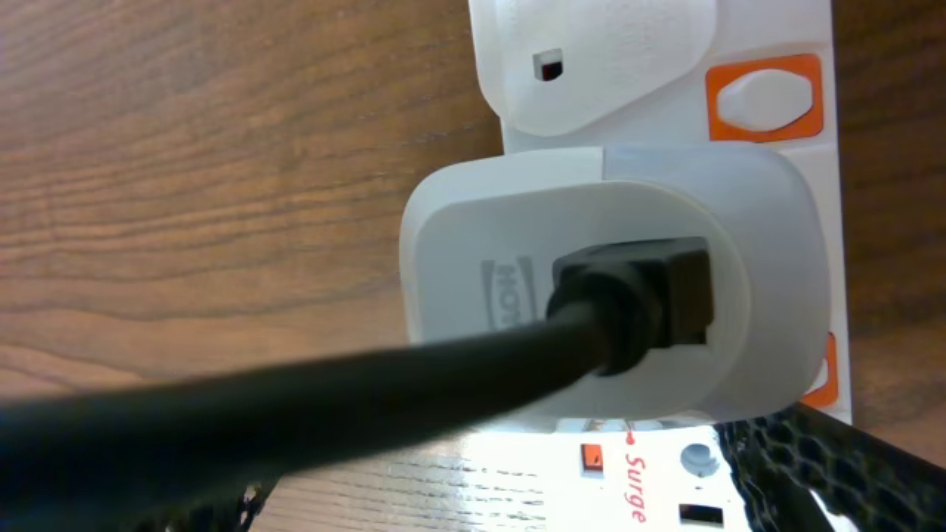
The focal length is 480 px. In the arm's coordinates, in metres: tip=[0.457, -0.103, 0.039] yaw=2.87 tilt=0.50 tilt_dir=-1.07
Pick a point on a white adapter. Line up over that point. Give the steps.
White adapter: pixel (504, 213)
Spot straight below the gripper: (528, 370)
Gap right in the picture: about 0.010 m (measured in the arm's xy plane; from this camera angle, the point appears left of the landing spot)
Gap up in the picture: about 0.044 m
Picture right, in the arm's axes = (cos(yaw), sin(yaw)) = (cos(2.87), sin(2.87)) = (-0.963, 0.268)
Picture up, in the arm's axes = (-sin(yaw), cos(yaw)) = (-0.268, -0.963)
Move = gap right * picture right + gap up * picture up = 0.010 * (-0.963, 0.268) + 0.044 * (-0.268, -0.963) = (-0.021, -0.040) m
Goal = tip + move = (0.457, -0.103) + (-0.021, -0.040) = (0.436, -0.143) m
Length of the move = sqrt((-0.021)^2 + (-0.040)^2) = 0.045 m
Lined up before the move (within 0.02 m)? 0.045 >= 0.02, so no
